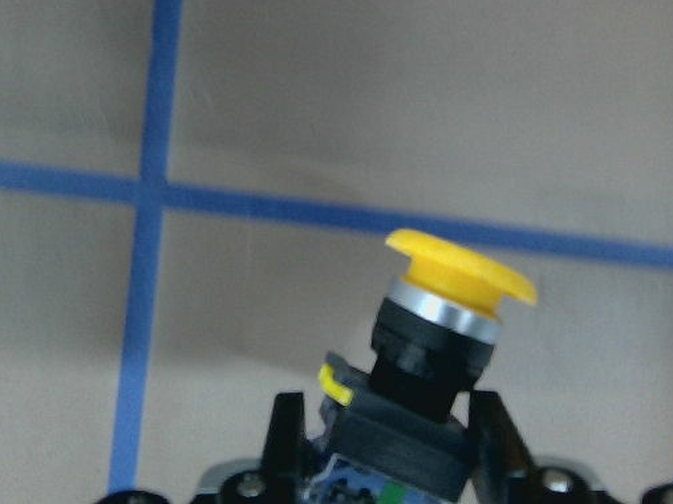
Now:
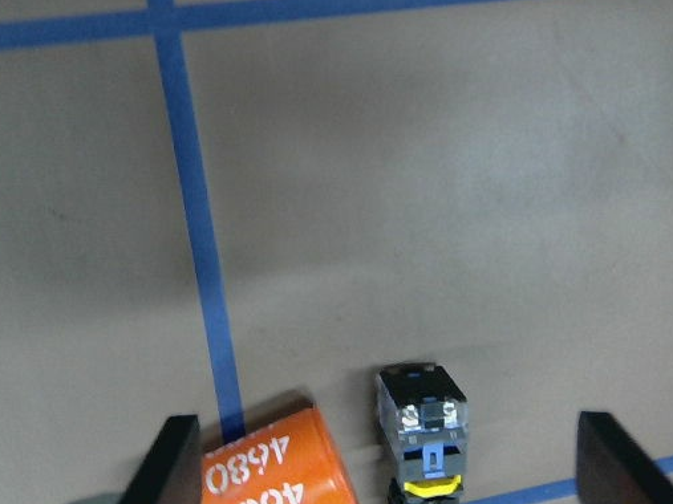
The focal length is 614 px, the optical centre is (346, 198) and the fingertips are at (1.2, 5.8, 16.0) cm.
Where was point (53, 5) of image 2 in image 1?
[46, 155]
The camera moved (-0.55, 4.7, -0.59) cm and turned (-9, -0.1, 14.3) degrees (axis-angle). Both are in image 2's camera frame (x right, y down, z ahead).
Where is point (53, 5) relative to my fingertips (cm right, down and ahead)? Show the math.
In image 1: (46, 155)
Lens distortion: small
With the camera's turn undone = (46, 155) rotated by (9, 0.1, -14.3) degrees = (30, 135)
Disparity in y = 135 - 5 = 130 px
Pixels from centre = 135 - 198 = -63 px
Depth = (focal length × move down - pixels from centre × move ahead) / disparity = (614 × 4.7 - (-63) × (-0.59)) / 130 = (2885.8 - 37.17) / 130 = 2848.63 / 130 = 21.9 cm
Right of the camera = (x - centre x) × depth / focal length = (53 - 346) × 21.9 / 614 = -10.5 cm
Down from the camera = (y - centre y) × depth / focal length = (5 - 198) × 21.9 / 614 = -6.9 cm
From the fingertips = (right, down, depth) - fingertips = (-10.5, -6.9, 21.9) - (1.2, 5.8, 16.0) = (-11.7, -12.7, 5.9) cm
Would closing now pinch that exact spot? no
